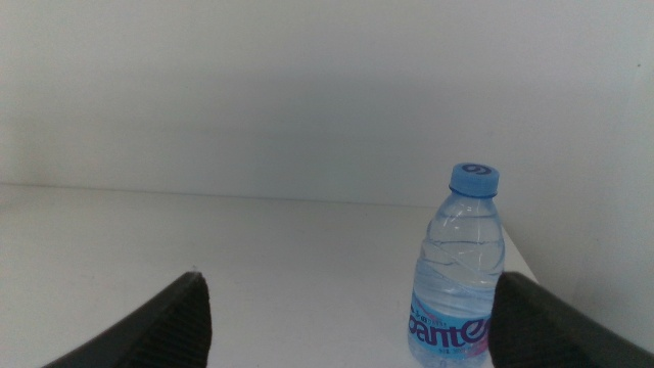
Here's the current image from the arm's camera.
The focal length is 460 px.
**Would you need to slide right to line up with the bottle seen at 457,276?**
yep

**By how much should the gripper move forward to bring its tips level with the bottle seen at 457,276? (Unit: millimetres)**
186 millimetres

